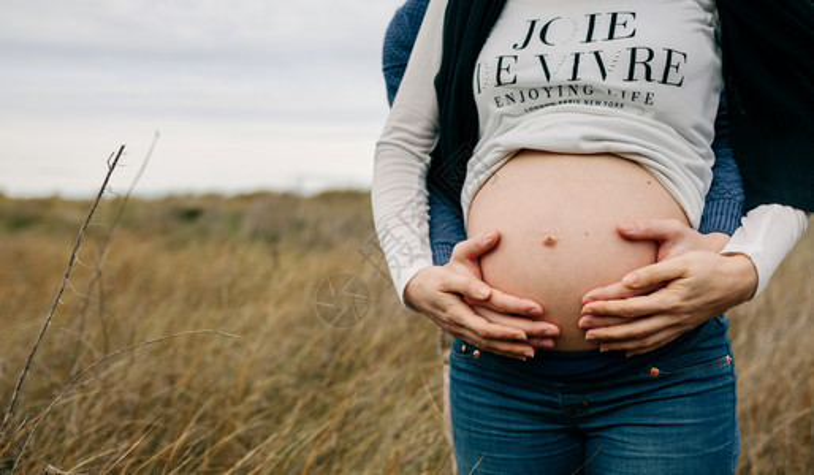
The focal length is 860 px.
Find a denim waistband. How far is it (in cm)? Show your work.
Position in the image: (615, 360)
Opposite edges: (488, 357), (726, 331)
Size in the image = √((726 - 488)² + (357 - 331)²) = 239 px
Physical size ≈ 29.7 cm
Distance = focal length · physical size / size in the image = 860 · 29.7 / 239 = 106.9 cm
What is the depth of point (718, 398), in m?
1.050
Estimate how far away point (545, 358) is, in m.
1.082
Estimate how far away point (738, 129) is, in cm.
114.9
